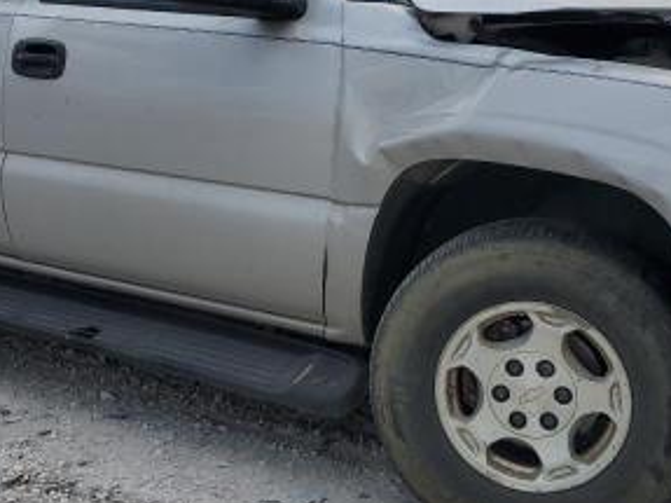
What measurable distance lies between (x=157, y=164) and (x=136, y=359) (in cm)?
60

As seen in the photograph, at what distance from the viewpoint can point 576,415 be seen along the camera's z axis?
3.16 meters

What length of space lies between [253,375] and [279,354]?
0.43 feet

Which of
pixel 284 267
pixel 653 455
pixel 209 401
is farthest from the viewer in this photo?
pixel 209 401

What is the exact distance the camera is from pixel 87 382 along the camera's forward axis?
466 centimetres

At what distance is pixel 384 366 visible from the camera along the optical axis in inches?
133

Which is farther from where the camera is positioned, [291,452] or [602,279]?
[291,452]

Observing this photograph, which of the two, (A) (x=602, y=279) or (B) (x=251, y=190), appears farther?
(B) (x=251, y=190)

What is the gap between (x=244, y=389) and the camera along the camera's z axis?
141 inches

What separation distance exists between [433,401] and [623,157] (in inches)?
33.1

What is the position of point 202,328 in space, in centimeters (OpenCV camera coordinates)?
(-42, 24, 393)

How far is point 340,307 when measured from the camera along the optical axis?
3.55 metres

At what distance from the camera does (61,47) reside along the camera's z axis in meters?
3.96

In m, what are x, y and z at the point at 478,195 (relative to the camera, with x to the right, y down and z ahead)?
(0.41, -0.16, 3.57)

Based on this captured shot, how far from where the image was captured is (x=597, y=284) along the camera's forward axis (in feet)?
9.97

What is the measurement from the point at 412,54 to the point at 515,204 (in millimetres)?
543

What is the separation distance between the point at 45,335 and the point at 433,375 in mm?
1456

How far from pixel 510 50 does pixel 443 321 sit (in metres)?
0.72

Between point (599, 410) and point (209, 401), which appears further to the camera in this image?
point (209, 401)

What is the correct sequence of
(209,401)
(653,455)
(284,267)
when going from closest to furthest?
(653,455) < (284,267) < (209,401)

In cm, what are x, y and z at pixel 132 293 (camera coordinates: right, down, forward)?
(-66, 13, 406)

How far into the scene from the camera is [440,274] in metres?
3.28

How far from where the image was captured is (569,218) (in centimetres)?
338
